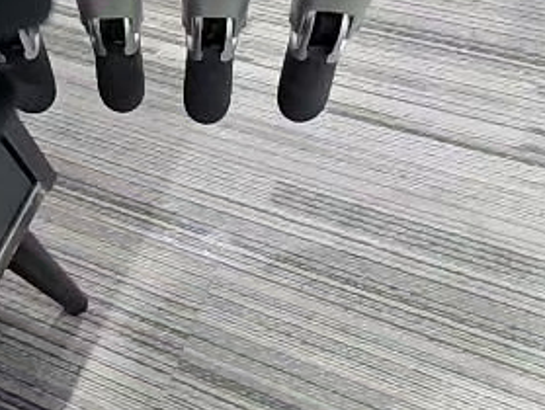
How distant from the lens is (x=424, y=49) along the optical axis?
74.3 cm

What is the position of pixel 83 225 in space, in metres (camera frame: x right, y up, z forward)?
(-0.204, -0.022, 0.640)

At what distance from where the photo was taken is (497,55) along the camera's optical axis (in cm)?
73.6

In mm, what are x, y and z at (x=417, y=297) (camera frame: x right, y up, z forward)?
(134, -89, 609)

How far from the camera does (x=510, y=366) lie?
0.582 metres

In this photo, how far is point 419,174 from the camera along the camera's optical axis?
67.0 cm

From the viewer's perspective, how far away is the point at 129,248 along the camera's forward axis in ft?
2.061

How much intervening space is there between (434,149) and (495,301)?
0.555 ft

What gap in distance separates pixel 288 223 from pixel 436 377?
0.655 ft

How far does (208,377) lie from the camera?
1.866 feet

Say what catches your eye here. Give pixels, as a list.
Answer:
- striped floor [506,241]

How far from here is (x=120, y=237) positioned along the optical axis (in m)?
0.634

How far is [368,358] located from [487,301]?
12.2cm

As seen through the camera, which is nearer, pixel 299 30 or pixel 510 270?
pixel 299 30

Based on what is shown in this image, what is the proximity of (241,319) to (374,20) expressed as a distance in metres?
0.391

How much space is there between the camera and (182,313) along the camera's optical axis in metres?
0.597

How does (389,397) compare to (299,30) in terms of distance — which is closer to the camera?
(299,30)

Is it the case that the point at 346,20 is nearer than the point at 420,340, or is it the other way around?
the point at 346,20
